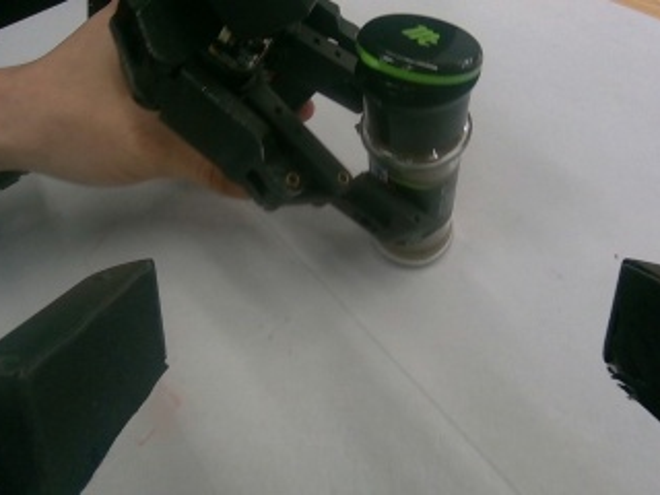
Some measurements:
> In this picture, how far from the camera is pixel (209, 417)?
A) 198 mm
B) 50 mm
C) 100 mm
A
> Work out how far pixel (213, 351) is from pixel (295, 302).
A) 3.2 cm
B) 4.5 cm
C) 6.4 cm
B
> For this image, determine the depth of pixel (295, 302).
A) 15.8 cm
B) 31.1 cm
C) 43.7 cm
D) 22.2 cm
D
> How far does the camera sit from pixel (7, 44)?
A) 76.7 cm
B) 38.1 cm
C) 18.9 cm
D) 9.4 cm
B
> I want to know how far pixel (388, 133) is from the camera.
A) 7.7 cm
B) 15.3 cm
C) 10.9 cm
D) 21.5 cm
B
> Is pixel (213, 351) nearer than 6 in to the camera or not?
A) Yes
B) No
B
